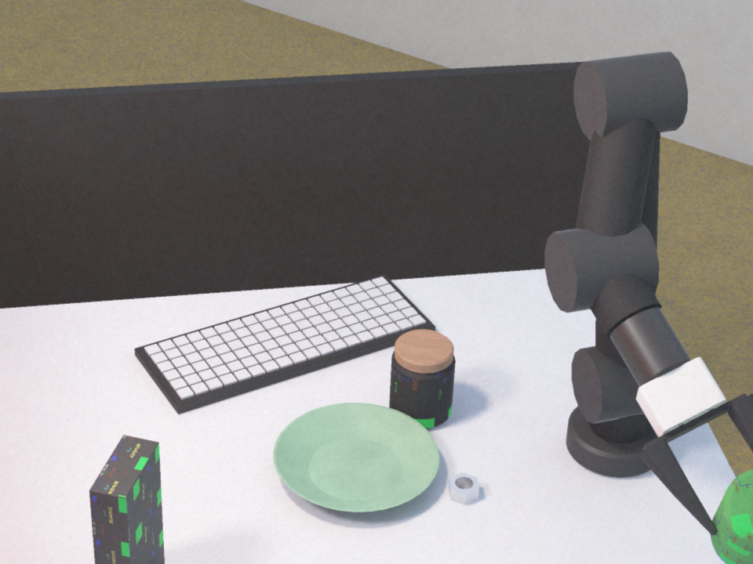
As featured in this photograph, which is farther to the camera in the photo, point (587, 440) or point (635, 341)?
point (587, 440)

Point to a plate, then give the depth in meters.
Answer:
(356,457), 2.002 meters

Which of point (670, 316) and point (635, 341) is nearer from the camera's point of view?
point (635, 341)

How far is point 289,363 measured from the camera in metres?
2.121

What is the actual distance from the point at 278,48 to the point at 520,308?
102.60 inches

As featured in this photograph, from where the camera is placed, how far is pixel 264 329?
2175mm

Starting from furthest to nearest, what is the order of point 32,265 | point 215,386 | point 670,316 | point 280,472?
point 670,316
point 32,265
point 215,386
point 280,472

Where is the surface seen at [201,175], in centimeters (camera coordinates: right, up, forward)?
(-24.4, 14.9, 242.2)

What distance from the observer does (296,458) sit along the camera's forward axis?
1986 mm

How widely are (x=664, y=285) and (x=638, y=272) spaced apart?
2108mm

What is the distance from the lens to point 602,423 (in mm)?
1987

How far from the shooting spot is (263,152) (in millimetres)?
2417

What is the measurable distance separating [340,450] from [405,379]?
0.112 metres

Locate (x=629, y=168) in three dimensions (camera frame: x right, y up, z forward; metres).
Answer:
(0.265, 0.119, 1.812)

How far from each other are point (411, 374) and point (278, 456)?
0.592 ft

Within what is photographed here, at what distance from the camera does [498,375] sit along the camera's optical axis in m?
2.143

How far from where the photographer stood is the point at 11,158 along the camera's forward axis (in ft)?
7.718

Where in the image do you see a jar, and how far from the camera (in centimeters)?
(423, 377), 200.3 centimeters

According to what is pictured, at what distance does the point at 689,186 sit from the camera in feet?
13.867
